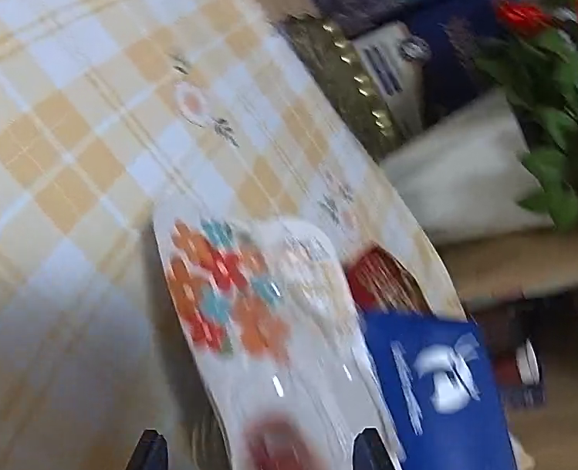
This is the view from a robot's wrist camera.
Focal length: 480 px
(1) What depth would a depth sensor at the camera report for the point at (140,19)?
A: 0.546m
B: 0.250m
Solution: B: 0.250m
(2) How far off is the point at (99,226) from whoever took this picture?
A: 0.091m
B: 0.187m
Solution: B: 0.187m
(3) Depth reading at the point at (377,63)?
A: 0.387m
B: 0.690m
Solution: B: 0.690m
